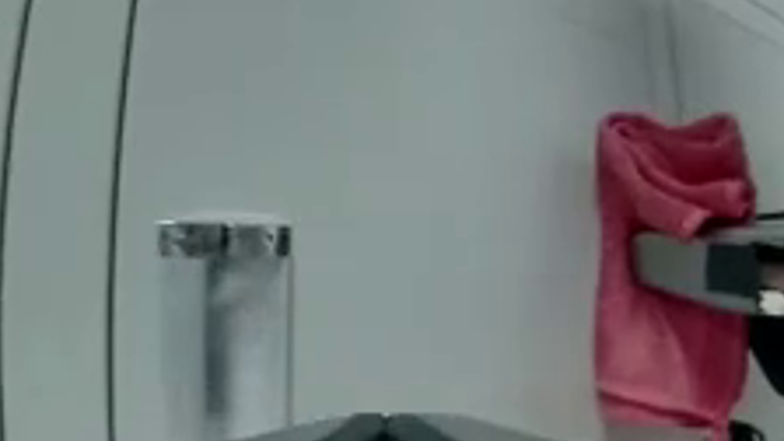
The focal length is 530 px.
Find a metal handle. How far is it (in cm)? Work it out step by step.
Position in the image: (229, 295)
Edges: (166, 334), (288, 334)
Apparent size = 288 - 166 = 122 px
Actual size: about 3.8 cm
Distance = focal length * actual size / apparent size = 530 * 3.8 / 122 = 16.5 cm
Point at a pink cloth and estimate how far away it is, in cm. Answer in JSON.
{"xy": [673, 362], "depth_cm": 21.5}
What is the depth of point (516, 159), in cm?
21.9
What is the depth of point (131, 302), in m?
0.143
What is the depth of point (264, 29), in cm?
17.2
